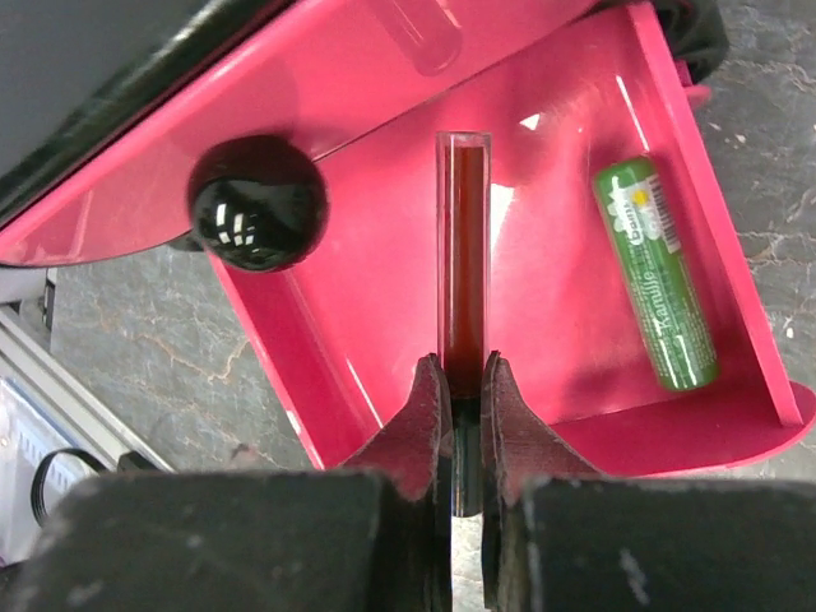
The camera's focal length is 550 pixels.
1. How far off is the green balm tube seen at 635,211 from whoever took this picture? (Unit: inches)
Around 6.0 in.
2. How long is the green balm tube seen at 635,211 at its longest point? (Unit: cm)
It measures roughly 6.8 cm.
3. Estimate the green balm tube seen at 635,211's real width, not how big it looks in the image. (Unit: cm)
1.7 cm or so.
